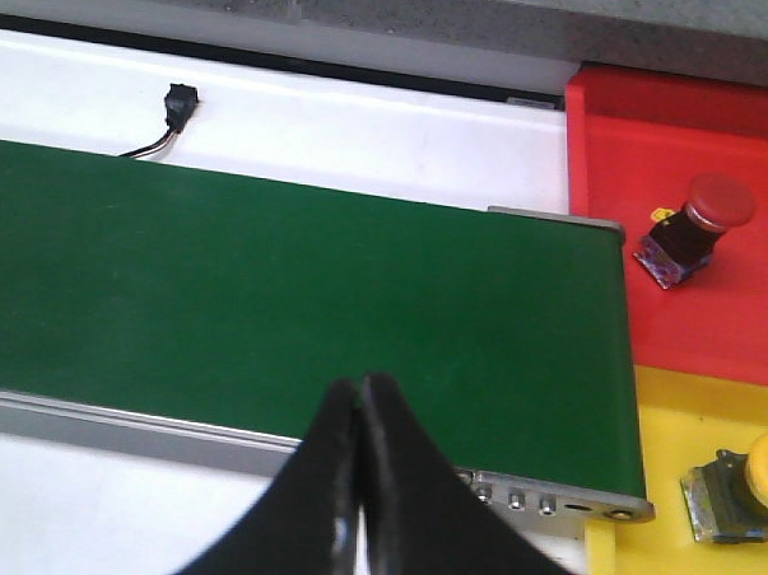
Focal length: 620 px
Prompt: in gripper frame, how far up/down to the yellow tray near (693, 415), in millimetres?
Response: down: 145 mm

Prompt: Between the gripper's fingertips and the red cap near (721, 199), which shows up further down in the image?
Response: the gripper's fingertips

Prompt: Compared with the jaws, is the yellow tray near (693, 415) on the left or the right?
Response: right

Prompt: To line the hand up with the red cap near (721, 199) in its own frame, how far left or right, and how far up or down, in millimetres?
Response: right: 207 mm; down: 25 mm

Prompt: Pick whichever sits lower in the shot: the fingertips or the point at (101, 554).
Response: the point at (101, 554)

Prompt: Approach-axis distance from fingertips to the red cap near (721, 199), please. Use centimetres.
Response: roughly 24.6 cm

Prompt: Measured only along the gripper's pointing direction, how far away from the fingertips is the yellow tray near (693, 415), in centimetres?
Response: roughly 20.9 cm

